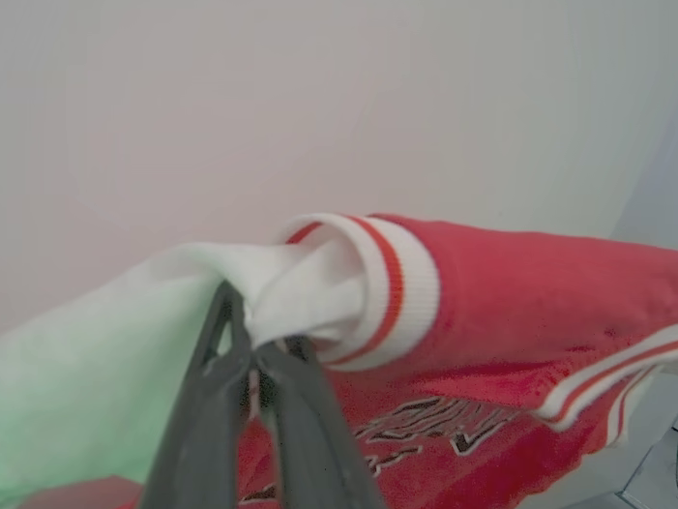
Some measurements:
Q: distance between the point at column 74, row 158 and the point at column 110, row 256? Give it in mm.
62 millimeters
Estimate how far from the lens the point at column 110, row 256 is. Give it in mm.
265 millimeters
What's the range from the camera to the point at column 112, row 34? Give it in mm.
225 millimeters
